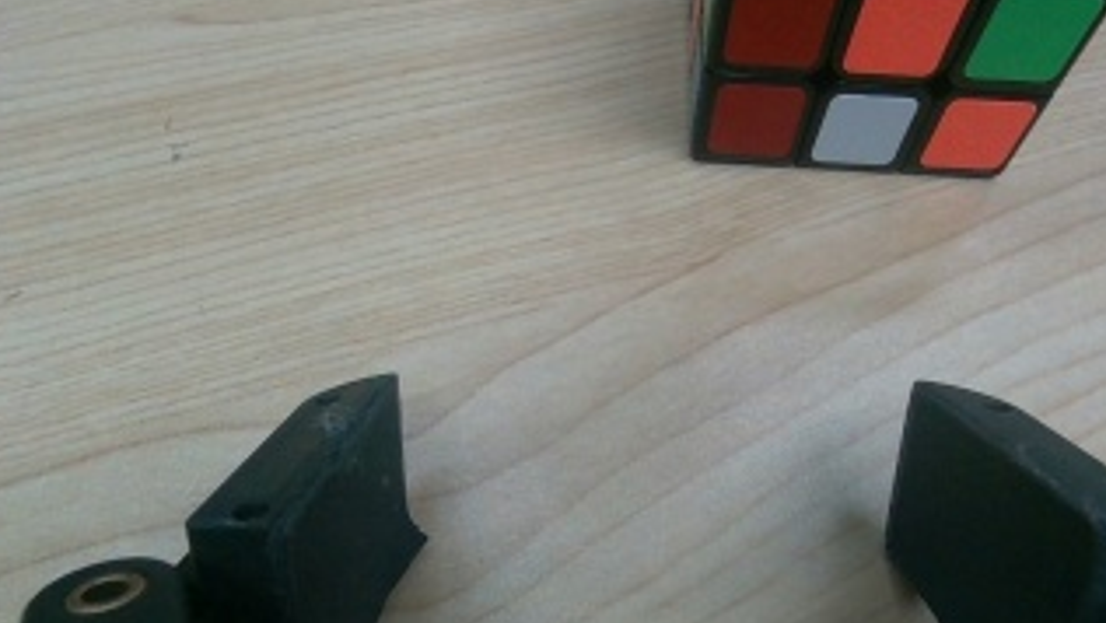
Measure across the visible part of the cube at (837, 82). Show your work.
Real span ≈ 5.6 cm
Opposite edges: (694, 82), (1058, 82)
Span in pixels = 1058 - 694 = 364 px
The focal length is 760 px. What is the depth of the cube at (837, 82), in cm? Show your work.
Distance = focal length * real span / span in pixels = 760 * 5.6 / 364 = 11.7 cm
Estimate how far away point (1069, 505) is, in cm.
6.4
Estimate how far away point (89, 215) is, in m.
0.131
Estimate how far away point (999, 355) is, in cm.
11.8
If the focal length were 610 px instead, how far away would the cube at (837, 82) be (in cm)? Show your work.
Distance = focal length * real span / span in pixels = 610 * 5.6 / 364 = 9.4 cm
